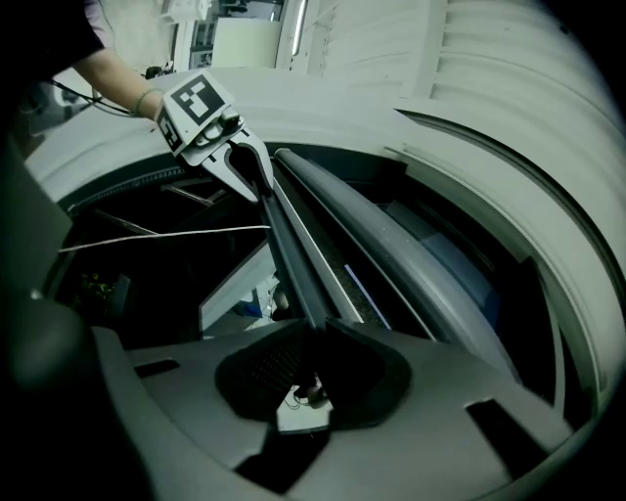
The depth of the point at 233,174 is 17.3 cm.
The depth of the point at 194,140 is 12.5 cm.
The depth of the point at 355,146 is 54.6 cm.
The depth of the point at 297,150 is 44.9 cm.
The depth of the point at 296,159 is 28.1 cm.
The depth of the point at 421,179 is 65.9 cm.
